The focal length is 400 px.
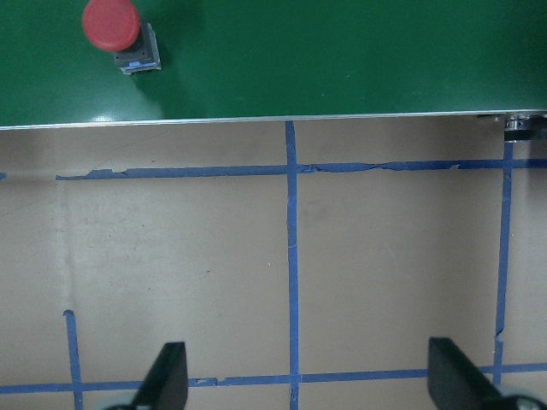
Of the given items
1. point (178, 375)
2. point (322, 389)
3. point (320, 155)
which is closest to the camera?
point (178, 375)

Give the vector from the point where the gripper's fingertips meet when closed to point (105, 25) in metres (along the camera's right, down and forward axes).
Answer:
(-0.128, -0.182, 0.109)

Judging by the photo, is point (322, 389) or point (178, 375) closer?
point (178, 375)

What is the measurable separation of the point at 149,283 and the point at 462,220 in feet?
1.157

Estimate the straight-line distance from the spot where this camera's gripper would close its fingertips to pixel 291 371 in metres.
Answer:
0.324

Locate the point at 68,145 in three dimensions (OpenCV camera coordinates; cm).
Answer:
(-21.5, -6.4, 41.4)

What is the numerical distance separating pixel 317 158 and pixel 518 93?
0.631ft

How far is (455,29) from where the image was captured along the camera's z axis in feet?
1.135

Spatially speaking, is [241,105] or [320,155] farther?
[320,155]

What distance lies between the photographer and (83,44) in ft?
1.107

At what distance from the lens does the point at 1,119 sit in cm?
33.9

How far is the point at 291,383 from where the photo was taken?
0.458 metres

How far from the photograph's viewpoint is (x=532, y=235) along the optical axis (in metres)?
0.444

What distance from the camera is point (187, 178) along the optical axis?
0.423 metres

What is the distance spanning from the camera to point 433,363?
0.139 meters

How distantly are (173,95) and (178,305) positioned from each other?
0.230 meters

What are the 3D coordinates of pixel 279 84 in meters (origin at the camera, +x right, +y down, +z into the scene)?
(0.005, -0.105, 0.344)

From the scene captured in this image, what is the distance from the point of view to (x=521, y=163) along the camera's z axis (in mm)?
432

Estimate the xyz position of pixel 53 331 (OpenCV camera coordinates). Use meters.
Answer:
(-0.246, 0.140, 0.440)

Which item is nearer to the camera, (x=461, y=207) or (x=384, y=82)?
(x=384, y=82)

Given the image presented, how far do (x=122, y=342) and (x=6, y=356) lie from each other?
0.430 ft

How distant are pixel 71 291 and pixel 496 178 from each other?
1.583ft

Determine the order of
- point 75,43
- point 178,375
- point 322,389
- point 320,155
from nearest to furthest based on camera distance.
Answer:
point 178,375 < point 75,43 < point 320,155 < point 322,389

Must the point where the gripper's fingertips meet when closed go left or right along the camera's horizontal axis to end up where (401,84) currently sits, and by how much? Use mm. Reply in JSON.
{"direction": "right", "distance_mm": 99}

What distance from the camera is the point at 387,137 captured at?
42.4 centimetres

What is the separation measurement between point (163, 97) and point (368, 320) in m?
0.321

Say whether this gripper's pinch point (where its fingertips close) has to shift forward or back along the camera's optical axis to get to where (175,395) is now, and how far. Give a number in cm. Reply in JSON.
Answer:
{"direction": "back", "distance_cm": 3.0}
